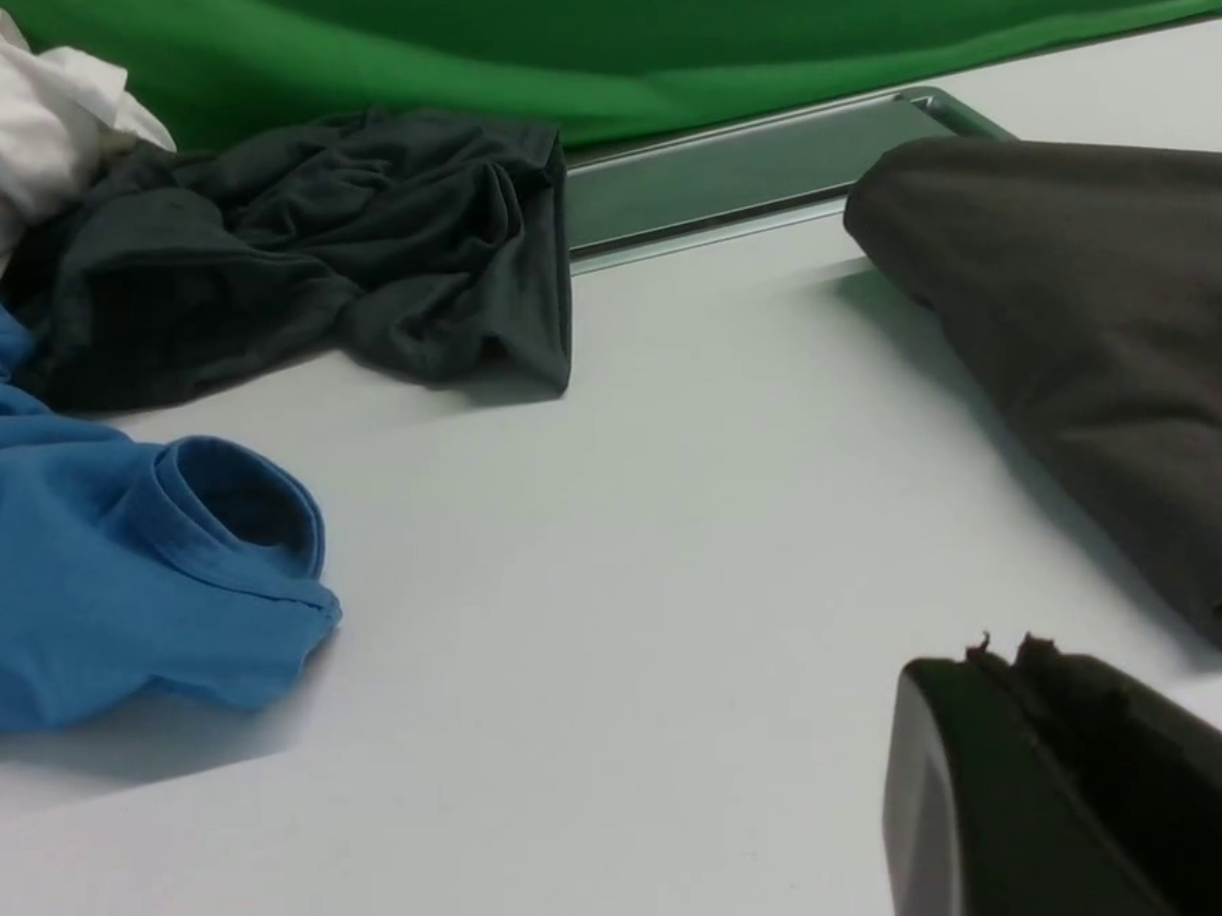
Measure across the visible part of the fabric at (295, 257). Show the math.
Actual span ~ 23.8 cm
Edge pixels: (10, 269), (566, 247)
Span in the image = sqrt((566 - 10)**2 + (269 - 247)**2) = 556 px
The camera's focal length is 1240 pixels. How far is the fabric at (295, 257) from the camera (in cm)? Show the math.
Depth = focal length * actual span / span in the image = 1240 * 23.8 / 556 = 53.1 cm
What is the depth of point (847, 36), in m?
0.647
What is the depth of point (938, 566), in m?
0.356
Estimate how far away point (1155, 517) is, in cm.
33.2
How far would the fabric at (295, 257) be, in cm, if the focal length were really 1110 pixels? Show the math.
Depth = focal length * actual span / span in the image = 1110 * 23.8 / 556 = 47.5 cm
